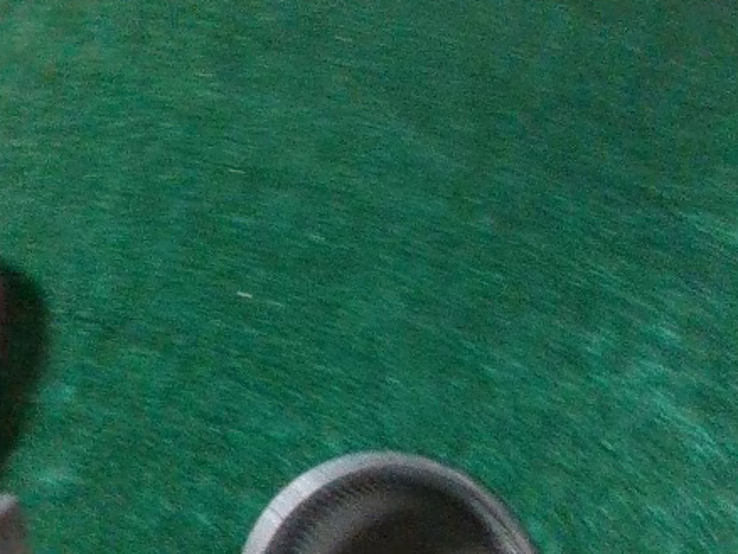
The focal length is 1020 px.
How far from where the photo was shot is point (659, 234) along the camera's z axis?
41.5 cm

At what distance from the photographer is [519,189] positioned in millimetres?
422

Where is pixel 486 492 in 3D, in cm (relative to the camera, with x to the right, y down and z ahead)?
(3.6, 6.6, 31.2)

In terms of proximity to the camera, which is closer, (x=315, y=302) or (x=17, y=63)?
(x=315, y=302)

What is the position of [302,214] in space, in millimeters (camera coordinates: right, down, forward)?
(-27, -26, 421)

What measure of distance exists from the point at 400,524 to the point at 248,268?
4.67 inches

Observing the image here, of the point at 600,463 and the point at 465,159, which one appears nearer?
the point at 600,463

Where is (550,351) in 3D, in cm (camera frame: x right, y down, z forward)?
(7.1, 2.9, 40.2)

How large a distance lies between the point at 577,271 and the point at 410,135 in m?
0.089

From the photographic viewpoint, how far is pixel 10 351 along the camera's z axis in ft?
1.339

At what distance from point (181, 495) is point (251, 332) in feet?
0.224

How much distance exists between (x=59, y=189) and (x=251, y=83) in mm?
91

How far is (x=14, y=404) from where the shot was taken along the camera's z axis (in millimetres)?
402

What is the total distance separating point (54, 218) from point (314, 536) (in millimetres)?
168

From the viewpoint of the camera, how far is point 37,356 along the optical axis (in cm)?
40.7

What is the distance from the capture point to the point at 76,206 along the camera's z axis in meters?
0.424

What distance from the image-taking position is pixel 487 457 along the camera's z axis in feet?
1.285

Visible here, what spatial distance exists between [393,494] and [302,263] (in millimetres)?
102

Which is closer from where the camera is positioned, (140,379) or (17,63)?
(140,379)

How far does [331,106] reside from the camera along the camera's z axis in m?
0.434

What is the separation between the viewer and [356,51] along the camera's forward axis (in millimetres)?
441
